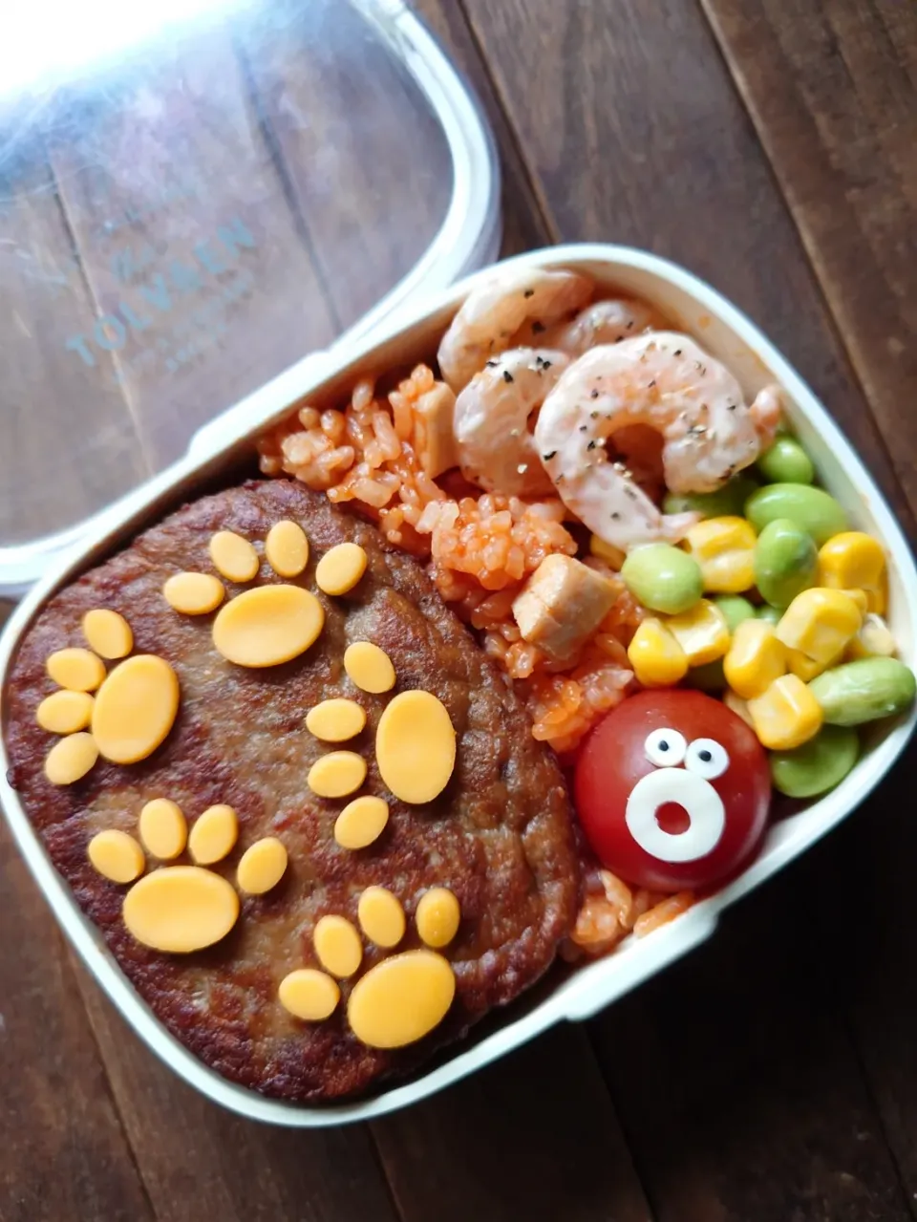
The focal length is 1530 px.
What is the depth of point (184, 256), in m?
0.267
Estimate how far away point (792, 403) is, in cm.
23.2
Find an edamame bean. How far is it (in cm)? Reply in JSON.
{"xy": [798, 509], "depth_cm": 22.8}
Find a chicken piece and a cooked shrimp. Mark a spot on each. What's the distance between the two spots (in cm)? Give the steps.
Chicken piece: at (562, 605), depth: about 22.0 cm
Cooked shrimp: at (659, 404), depth: about 22.7 cm
Offset across the image: about 3.3 cm
Depth offset = 22.7 - 22.0 = 0.7 cm
Straight-line distance = sqrt(offset across the image^2 + depth offset^2) = sqrt(3.3^2 + 0.7^2) = 3.4 cm
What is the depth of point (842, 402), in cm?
26.2
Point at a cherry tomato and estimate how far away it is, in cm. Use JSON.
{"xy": [671, 791], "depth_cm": 21.8}
